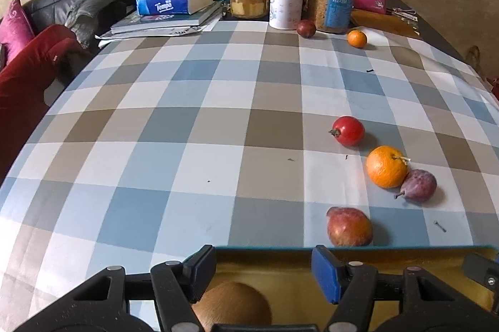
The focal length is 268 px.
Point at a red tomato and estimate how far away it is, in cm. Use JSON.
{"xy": [348, 131], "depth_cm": 26.6}
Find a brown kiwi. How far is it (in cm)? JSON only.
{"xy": [233, 304], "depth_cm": 15.4}
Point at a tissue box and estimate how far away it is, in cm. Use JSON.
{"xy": [172, 0], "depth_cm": 45.5}
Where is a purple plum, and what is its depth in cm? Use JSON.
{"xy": [419, 185], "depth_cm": 22.4}
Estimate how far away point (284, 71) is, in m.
0.37
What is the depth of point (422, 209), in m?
0.24
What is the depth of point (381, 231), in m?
0.23
